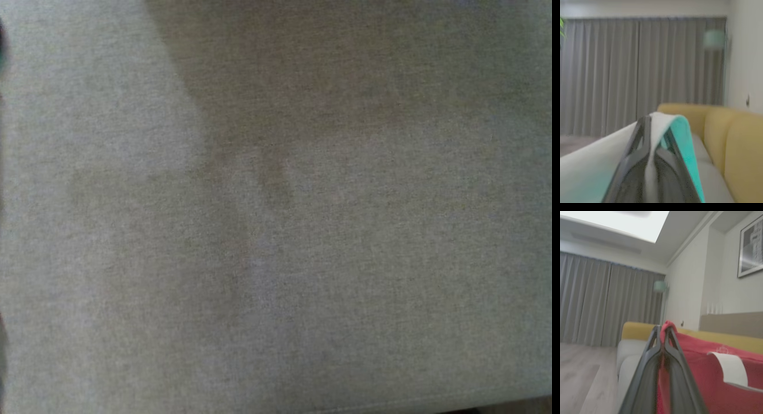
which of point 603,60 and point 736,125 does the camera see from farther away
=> point 603,60
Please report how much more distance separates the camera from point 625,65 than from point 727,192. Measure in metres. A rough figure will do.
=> about 2.6m
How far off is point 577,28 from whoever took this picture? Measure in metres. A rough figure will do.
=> about 3.6m
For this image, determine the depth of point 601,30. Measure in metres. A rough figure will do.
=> about 3.6m
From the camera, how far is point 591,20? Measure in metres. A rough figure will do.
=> about 3.6m
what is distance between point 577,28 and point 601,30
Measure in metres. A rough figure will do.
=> about 0.4m
